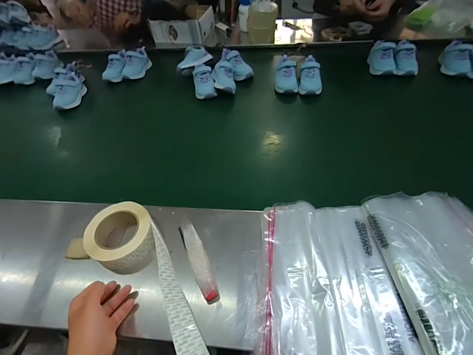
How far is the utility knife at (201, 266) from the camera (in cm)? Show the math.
Opposite edges: (183, 219), (214, 302)
Real size parallel to the image plane ≈ 16.1 cm
Size in the image = √((214 - 183)² + (302 - 219)²) = 89 px
Focal length ≈ 260 px
Distance from the camera = focal length × real size / size in the image = 260 × 16.1 / 89 = 47.0 cm
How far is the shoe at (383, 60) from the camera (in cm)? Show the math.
Opposite edges: (381, 40), (381, 75)
Real size parallel to the image plane ≈ 11.7 cm
Size in the image = 75 - 40 = 35 px
Distance from the camera = focal length × real size / size in the image = 260 × 11.7 / 35 = 86.9 cm
